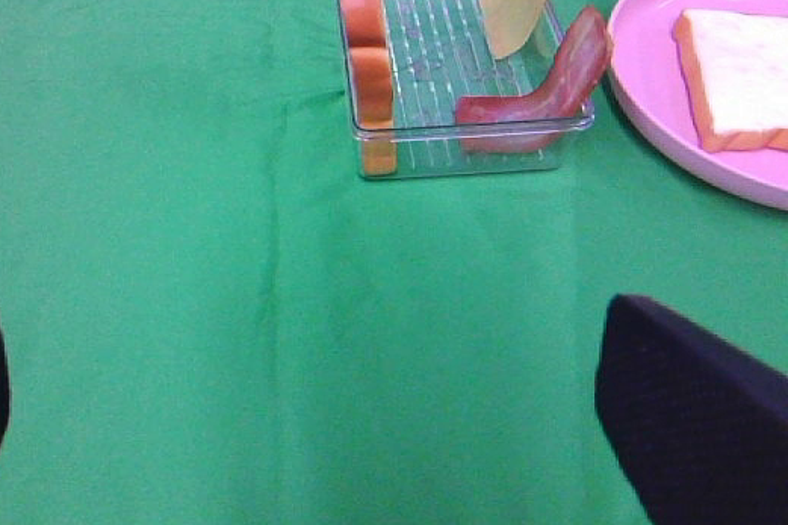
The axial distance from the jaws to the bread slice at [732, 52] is 13.6 inches.
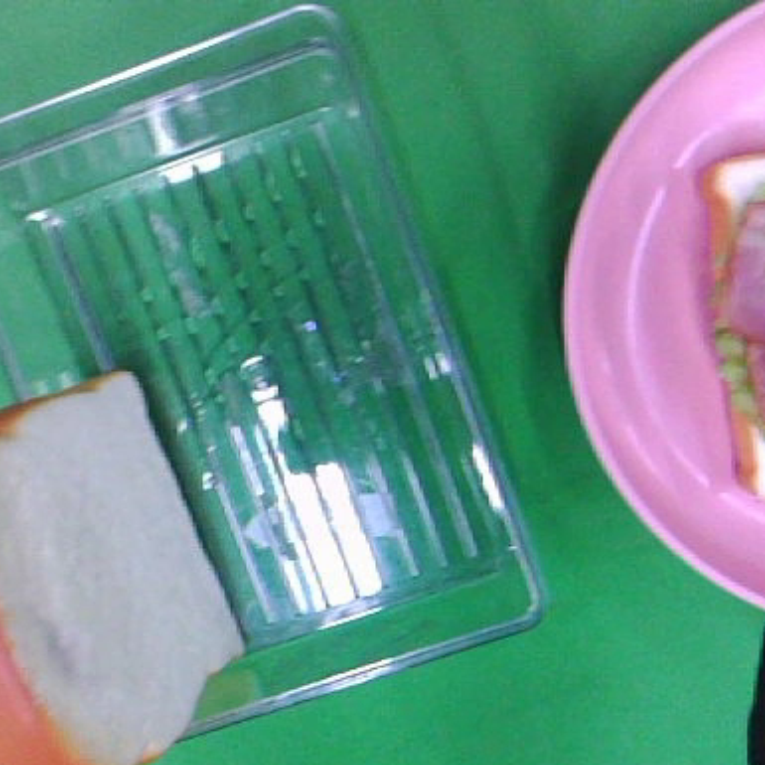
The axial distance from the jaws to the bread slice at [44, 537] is 4.6 inches.
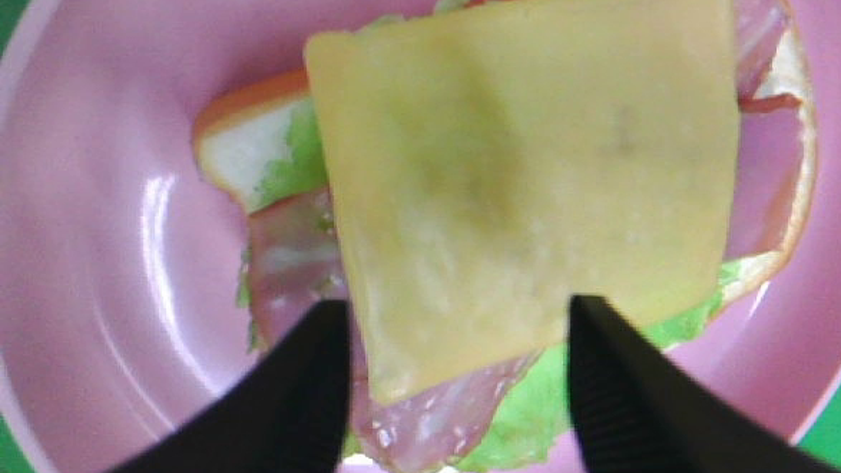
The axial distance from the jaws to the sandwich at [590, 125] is 1.3 inches.
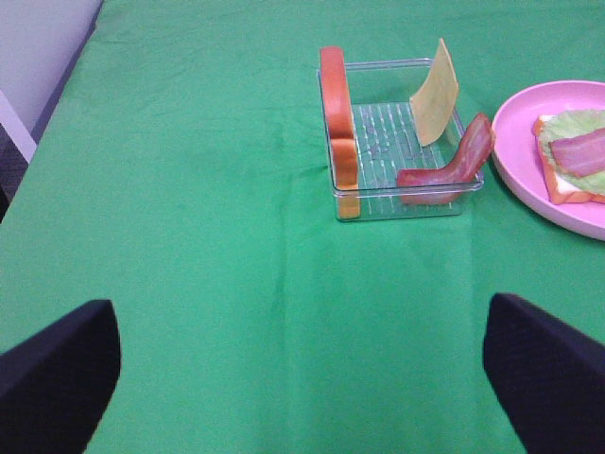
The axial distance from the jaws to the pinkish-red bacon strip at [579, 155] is 12.9 inches.
